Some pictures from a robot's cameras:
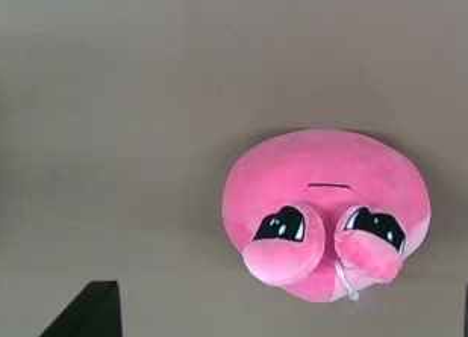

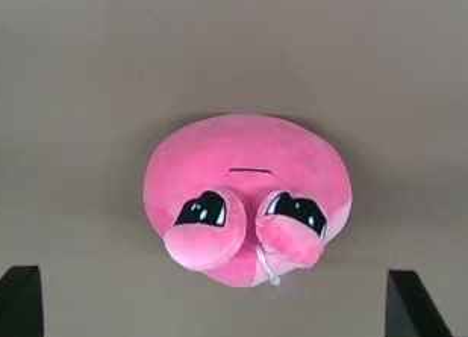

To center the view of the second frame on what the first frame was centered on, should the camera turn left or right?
Left.
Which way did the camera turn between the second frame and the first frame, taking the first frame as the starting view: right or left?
Right.
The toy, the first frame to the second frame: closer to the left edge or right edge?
Left edge.
